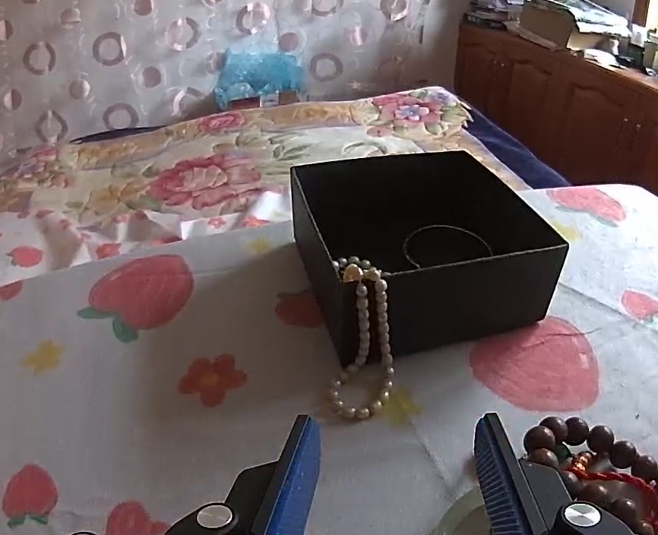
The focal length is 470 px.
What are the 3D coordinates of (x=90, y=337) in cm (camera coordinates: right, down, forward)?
(-14.9, 3.9, 26.1)

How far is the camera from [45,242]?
82.1cm

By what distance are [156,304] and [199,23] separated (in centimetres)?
186.6

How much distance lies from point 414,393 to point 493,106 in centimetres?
203.2

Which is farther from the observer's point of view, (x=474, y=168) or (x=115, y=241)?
(x=115, y=241)

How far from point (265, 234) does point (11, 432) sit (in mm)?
220

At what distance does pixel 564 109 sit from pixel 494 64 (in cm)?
48.9

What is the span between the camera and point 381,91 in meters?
2.116

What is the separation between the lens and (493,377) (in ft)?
0.744

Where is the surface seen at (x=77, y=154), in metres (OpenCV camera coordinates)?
(-0.727, -0.332, 1.179)

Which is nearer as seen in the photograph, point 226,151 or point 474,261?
point 474,261

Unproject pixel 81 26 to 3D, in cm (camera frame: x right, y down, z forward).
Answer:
(-105.7, -100.4, 156.2)

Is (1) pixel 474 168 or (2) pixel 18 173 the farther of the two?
(2) pixel 18 173

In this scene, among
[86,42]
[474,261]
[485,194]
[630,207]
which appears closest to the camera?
[474,261]

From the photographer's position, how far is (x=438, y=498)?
0.176m

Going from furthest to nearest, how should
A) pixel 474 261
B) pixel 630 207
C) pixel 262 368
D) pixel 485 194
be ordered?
pixel 630 207, pixel 485 194, pixel 262 368, pixel 474 261

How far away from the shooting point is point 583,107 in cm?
143.9

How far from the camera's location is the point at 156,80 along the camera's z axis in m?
1.815

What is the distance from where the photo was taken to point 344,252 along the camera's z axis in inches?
12.45

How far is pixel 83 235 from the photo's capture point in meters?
0.858

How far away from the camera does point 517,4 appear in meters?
1.740

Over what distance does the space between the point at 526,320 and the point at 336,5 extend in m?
2.000

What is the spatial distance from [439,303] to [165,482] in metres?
0.155
